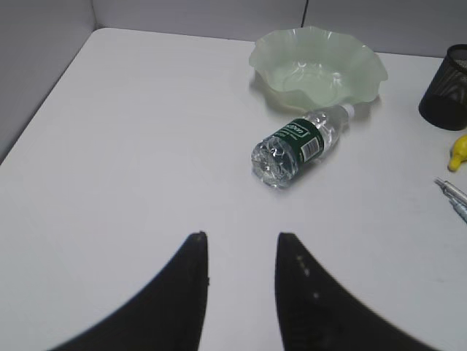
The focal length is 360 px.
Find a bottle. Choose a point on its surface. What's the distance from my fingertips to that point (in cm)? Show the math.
Where the fingertips would meet: at (240, 256), depth ~ 12.0 cm
Bottle: at (302, 142), depth ~ 44.0 cm
Forward = object depth - fingertip depth = 44.0 - 12.0 = 32.0 cm
Right of the fingertips ~ 8.2 cm
Down from the fingertips ~ -5.5 cm
Total distance = sqrt(forward**2 + right**2 + down**2) = sqrt(32.0**2 + 8.2**2 + (-5.5)**2) = 33.5 cm
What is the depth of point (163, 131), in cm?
52.0
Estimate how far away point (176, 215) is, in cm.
42.4
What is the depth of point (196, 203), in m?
0.437
